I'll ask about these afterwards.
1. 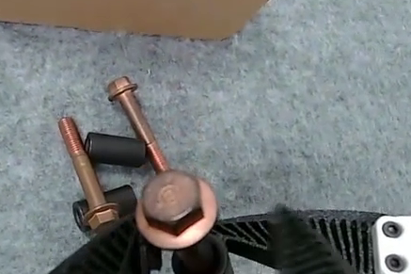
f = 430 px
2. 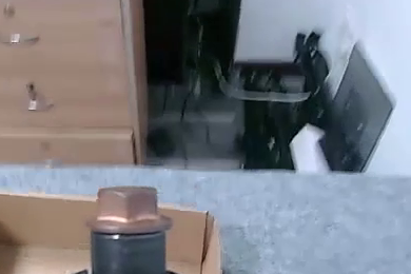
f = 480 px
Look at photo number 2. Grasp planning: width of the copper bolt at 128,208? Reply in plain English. A gripper closing on the copper bolt at 128,208 needs an opening of about 16 millimeters.
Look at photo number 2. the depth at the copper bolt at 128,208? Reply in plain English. The camera depth at the copper bolt at 128,208 is 118 millimeters.
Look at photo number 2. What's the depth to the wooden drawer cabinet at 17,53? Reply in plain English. The wooden drawer cabinet at 17,53 sits 1002 millimeters from the camera.
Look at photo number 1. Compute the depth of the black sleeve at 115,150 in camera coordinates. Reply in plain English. The distance from the camera to the black sleeve at 115,150 comes out to 247 millimeters.
